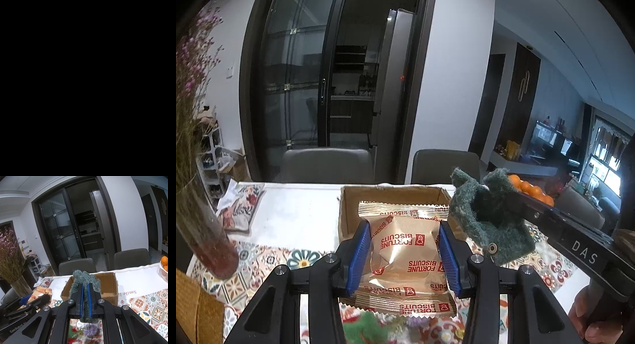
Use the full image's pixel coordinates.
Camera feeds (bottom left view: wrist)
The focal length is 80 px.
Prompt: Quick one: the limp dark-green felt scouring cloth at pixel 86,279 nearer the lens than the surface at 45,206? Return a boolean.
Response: True

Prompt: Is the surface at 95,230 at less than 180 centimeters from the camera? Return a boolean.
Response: False

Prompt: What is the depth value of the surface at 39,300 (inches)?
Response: 4.6 inches.

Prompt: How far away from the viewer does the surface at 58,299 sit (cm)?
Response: 47.8 centimeters.

